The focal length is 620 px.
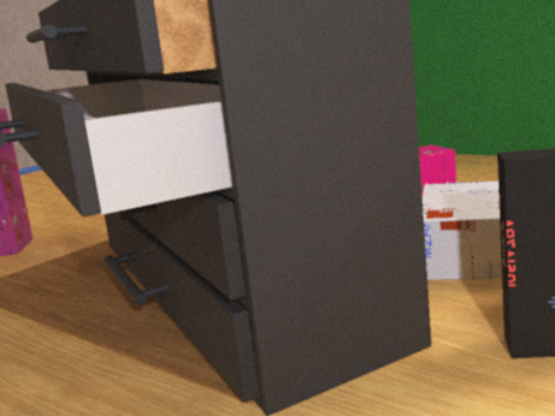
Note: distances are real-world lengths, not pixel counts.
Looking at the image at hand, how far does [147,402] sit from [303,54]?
312 millimetres

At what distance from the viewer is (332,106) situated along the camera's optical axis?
0.463 meters

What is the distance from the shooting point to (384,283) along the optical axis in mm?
516

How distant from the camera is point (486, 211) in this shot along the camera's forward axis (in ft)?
2.249

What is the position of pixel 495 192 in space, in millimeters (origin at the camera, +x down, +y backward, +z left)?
(-18, -751, -271)

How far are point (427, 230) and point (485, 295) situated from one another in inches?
3.70

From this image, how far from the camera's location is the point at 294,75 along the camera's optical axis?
44.5 centimetres

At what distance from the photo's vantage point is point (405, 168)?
503 millimetres

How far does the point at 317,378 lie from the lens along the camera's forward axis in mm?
504

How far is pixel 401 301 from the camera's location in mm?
528

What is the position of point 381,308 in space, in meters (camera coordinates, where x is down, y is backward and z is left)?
(0.084, -0.520, -0.087)

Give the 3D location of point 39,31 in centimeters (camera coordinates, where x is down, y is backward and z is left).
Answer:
(-15.6, -57.0, 20.7)

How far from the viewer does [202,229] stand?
19.61 inches

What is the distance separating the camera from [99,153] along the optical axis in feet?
1.358

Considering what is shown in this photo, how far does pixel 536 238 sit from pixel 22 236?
80.2 cm
